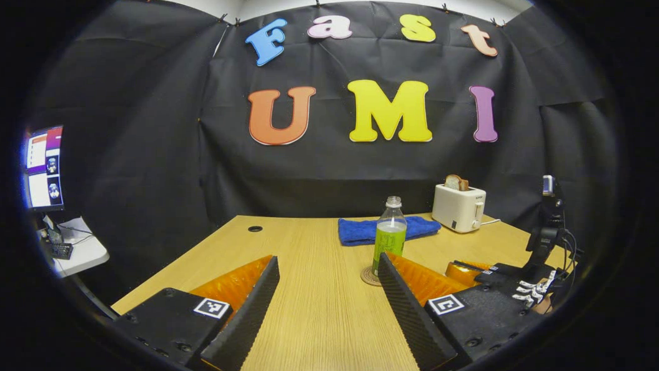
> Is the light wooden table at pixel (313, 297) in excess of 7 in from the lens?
yes
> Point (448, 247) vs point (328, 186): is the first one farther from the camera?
no
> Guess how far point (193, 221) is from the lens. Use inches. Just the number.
26.7
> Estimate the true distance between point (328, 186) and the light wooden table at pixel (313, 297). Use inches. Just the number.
18.9
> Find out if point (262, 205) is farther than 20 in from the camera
yes
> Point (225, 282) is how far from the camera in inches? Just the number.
3.9
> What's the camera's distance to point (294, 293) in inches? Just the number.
12.6
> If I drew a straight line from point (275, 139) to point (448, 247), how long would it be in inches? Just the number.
28.6
